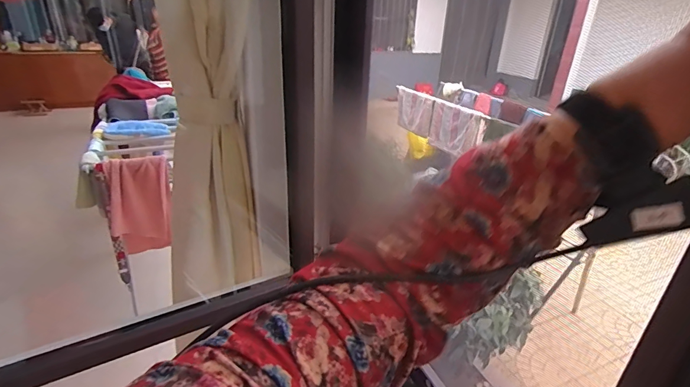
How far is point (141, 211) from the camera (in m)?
1.49
